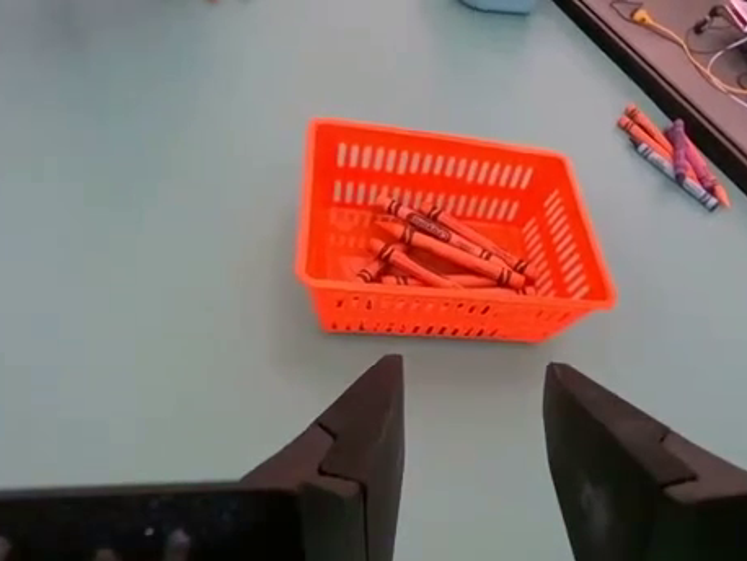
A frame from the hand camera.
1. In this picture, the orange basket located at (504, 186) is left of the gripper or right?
Right.
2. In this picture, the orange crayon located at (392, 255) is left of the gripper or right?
Left.
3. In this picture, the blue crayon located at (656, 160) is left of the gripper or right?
Right.
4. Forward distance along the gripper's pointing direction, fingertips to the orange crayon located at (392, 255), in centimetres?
17.8 cm.
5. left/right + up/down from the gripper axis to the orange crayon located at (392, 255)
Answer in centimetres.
3.0 cm to the left, 2.4 cm down.
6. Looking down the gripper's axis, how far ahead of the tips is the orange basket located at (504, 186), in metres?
0.228 m.
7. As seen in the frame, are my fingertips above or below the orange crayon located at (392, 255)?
Below.
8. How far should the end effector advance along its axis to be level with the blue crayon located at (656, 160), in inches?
13.5 in.
